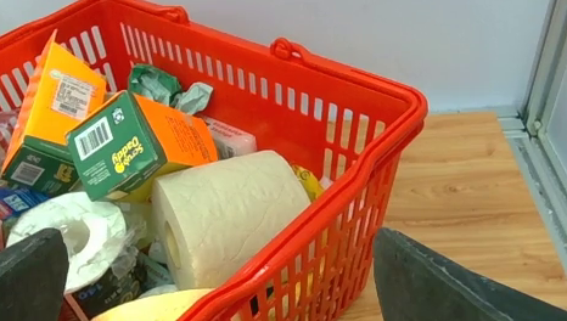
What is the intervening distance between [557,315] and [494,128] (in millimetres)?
709

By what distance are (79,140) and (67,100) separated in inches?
4.33

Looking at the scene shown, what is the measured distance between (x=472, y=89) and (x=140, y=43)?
18.74 inches

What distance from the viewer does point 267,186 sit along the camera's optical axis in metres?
0.413

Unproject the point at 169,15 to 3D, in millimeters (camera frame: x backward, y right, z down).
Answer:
(-557, -124, -157)

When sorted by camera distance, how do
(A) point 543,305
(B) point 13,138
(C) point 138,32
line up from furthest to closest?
(C) point 138,32, (B) point 13,138, (A) point 543,305

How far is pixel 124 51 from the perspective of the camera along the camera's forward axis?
65.5cm

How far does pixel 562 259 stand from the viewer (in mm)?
594

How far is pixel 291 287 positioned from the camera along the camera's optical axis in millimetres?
365

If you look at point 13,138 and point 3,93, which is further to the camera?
point 3,93

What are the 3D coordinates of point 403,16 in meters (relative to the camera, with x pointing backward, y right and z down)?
(-0.717, 0.155, -0.190)

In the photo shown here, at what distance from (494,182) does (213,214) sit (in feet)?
1.372

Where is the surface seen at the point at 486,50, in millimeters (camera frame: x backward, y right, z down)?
(-751, 272, -149)

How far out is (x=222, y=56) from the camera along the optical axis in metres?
0.528

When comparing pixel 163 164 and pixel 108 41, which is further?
pixel 108 41

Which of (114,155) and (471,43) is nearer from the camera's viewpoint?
(114,155)

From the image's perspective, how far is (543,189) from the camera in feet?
2.225

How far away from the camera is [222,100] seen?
1.863ft

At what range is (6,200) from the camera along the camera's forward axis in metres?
0.476

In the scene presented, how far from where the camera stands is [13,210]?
464 mm

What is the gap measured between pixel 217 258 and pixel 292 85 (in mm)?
186

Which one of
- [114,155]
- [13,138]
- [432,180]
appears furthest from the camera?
[432,180]

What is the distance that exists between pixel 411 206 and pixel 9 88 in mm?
495
